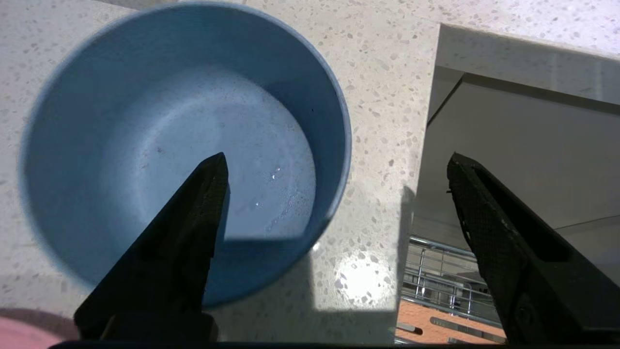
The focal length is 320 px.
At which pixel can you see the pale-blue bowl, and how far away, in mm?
[146,120], 166 mm

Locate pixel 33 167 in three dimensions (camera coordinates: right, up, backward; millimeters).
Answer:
(-107, 5, -122)

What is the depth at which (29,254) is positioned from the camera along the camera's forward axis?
0.521ft

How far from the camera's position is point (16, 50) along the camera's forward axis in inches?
7.64

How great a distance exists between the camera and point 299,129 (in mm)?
175

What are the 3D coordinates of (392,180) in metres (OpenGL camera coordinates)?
(0.045, 0.000, -0.169)

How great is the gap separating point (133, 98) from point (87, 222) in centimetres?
6.4

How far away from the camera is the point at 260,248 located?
0.505ft

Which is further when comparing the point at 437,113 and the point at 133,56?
the point at 437,113

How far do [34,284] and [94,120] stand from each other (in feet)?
0.290

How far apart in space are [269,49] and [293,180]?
65 mm

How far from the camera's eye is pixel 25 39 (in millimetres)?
197

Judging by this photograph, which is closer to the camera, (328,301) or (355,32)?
(328,301)

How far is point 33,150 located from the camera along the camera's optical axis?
123 millimetres

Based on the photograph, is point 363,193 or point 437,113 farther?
point 437,113

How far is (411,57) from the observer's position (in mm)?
197

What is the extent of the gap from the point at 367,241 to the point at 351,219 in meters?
0.013

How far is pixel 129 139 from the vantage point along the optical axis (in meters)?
0.162
